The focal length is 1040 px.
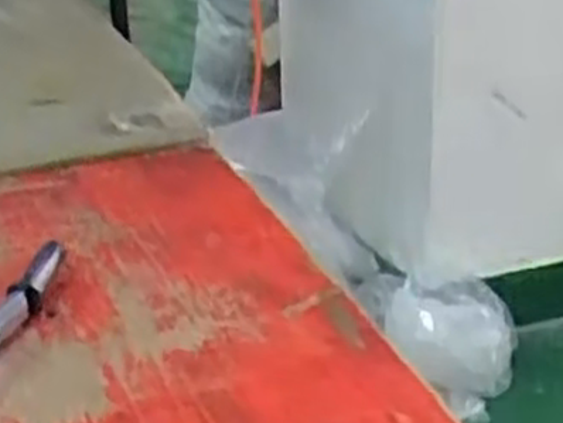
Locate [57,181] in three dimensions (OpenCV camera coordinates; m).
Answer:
(-0.184, -0.024, 0.848)

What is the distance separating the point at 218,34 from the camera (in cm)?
283.5

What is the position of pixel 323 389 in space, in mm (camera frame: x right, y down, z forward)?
(22, 94, 560)

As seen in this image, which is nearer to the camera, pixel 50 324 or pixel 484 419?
pixel 50 324

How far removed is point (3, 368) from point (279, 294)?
179 mm

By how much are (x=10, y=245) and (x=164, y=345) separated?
0.187m

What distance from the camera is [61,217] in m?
0.781

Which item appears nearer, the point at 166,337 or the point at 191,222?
the point at 166,337

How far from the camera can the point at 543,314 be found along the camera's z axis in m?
2.088

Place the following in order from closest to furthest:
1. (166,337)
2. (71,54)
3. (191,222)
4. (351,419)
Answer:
(351,419) < (166,337) < (191,222) < (71,54)

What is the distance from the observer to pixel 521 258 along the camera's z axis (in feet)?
7.435

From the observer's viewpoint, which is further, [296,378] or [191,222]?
[191,222]

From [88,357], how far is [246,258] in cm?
15.6

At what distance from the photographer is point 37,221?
0.776 metres

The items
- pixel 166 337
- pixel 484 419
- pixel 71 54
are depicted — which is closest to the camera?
pixel 166 337

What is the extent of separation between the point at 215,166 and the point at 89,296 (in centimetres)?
22.1

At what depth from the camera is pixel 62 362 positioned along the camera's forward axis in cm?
59.5

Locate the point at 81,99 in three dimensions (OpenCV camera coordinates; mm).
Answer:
(-198, -111, 1020)

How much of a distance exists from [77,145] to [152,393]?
0.386 m

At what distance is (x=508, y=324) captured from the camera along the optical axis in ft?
6.244

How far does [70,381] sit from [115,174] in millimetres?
313

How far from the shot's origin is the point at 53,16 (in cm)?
134.1

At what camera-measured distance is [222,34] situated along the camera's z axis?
2.834 meters
